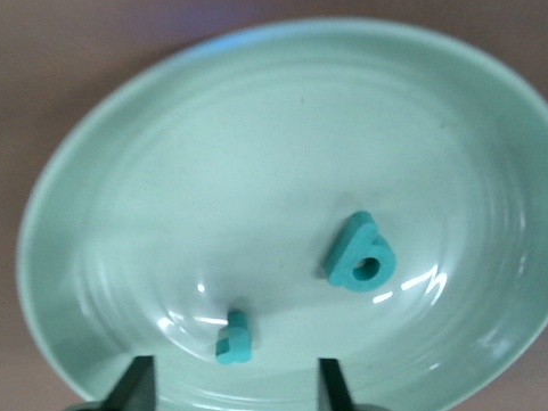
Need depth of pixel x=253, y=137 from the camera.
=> About 14.4 cm
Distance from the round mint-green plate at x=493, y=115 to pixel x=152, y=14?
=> About 10.6 cm
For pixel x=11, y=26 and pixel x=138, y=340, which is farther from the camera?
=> Pixel x=138, y=340
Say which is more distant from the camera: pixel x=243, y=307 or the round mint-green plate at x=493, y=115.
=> Pixel x=243, y=307
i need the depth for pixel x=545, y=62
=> About 14.4 cm
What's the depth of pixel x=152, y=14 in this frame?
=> About 12.5 cm
